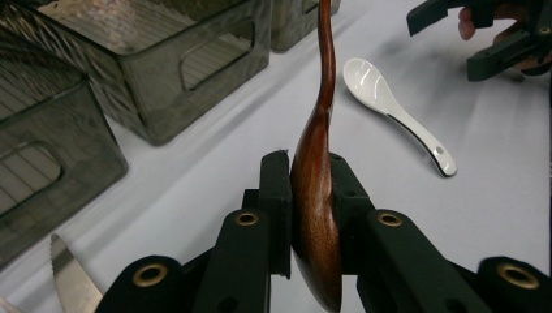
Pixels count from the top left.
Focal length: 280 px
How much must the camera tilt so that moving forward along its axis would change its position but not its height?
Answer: 51 degrees.
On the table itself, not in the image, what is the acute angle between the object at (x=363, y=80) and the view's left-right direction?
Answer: 65 degrees.
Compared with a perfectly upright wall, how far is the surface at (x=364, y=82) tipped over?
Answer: 74 degrees.
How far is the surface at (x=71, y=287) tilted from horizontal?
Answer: 7 degrees.
